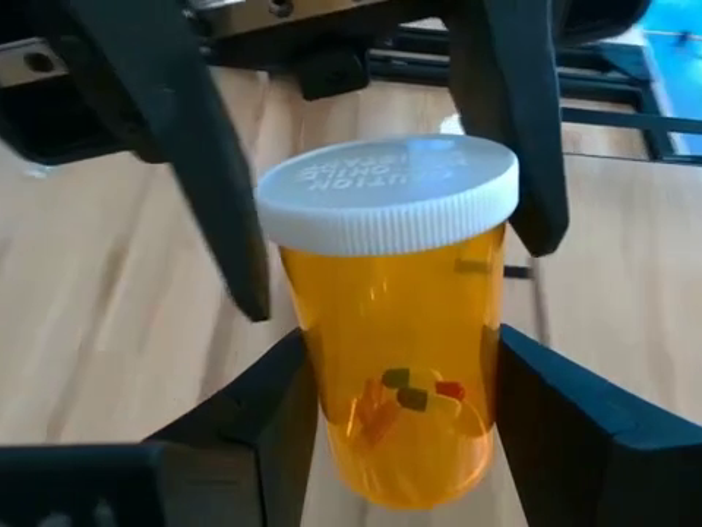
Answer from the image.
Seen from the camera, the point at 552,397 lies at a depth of 7.3 cm.
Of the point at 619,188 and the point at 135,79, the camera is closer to the point at 135,79.
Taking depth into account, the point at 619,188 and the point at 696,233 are 4.9 cm apart.
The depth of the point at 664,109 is 50.5 cm.
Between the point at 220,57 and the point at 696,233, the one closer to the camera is the point at 220,57.
